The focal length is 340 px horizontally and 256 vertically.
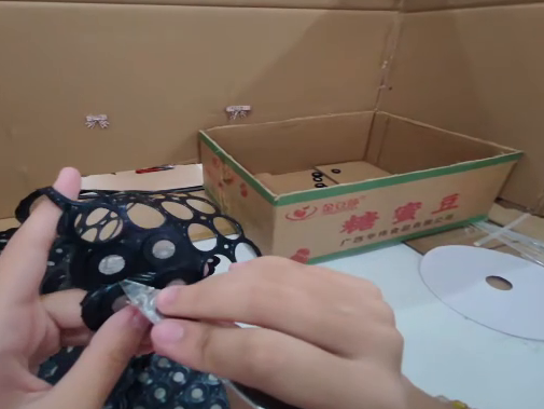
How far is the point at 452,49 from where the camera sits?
22.19 inches

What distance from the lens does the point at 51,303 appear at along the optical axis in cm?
13.7

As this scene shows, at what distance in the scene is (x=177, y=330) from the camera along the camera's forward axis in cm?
12.6

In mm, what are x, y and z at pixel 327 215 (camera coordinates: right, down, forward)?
(67, 14, 461)

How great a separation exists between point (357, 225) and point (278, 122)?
30.1cm

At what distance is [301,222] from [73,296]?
0.330 meters

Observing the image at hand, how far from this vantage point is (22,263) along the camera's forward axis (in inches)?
4.77

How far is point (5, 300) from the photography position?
0.116 metres

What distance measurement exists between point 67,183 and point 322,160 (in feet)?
2.189

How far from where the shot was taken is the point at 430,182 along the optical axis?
50.3 cm

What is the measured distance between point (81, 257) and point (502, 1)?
2.224 ft

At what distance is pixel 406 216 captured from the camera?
1.767ft

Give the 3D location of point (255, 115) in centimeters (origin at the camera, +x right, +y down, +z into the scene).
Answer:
(-3.0, -22.1, 62.4)

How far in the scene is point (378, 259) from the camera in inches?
22.36

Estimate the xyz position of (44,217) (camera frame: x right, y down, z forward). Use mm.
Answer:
(-89, 7, 127)

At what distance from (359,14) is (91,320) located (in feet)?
2.290

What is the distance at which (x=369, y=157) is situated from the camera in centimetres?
81.7
